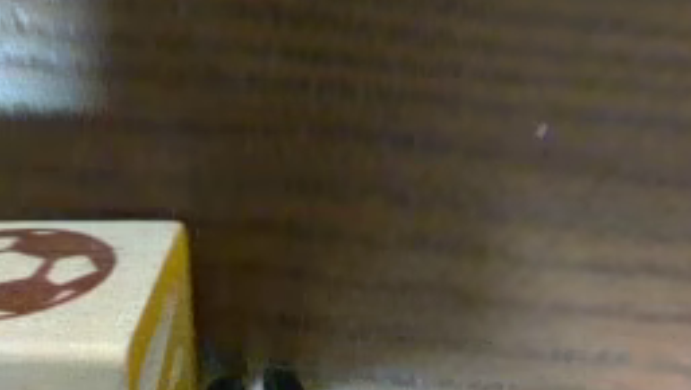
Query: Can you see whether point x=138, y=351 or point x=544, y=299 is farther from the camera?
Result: Point x=544, y=299.
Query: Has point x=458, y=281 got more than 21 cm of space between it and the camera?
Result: No.
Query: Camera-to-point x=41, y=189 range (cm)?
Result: Roughly 9.2 cm.
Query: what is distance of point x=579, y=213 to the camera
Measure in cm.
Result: Roughly 10.0 cm.
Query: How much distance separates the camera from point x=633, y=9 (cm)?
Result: Roughly 9.3 cm.
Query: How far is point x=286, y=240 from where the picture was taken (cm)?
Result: Roughly 9.7 cm.
